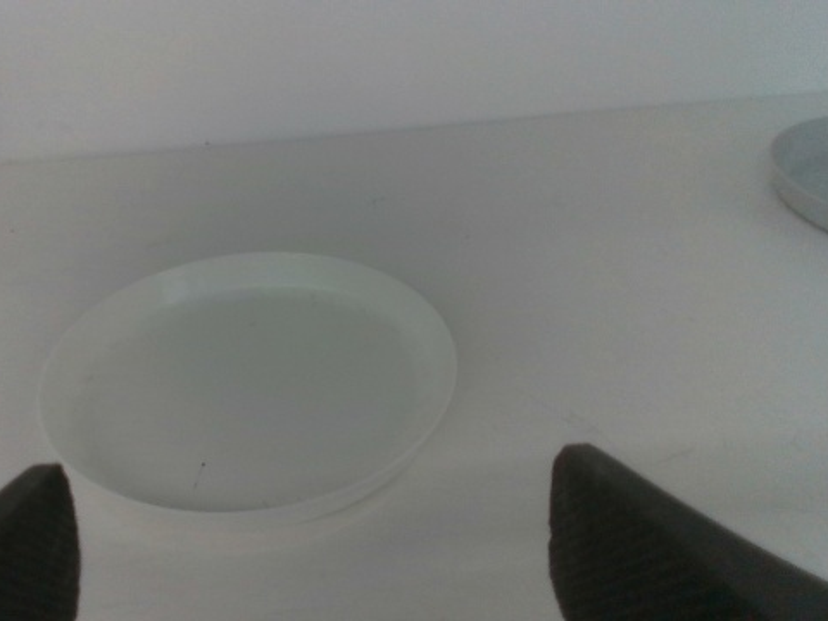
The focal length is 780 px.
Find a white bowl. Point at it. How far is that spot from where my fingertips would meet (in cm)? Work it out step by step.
Where the fingertips would meet: pixel (328, 502), depth ≈ 11.9 cm
White bowl: pixel (245, 380), depth ≈ 36.8 cm
Ahead = object depth - fingertip depth = 36.8 - 11.9 = 24.9 cm
Right of the fingertips ≈ -3.1 cm
Down from the fingertips ≈ 0.3 cm
Distance = √(ahead² + right² + down²) = √(24.9² + (-3.1)² + 0.3²) = 25.1 cm
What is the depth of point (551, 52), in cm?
59.9
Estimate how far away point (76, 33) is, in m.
0.571
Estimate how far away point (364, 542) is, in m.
0.287
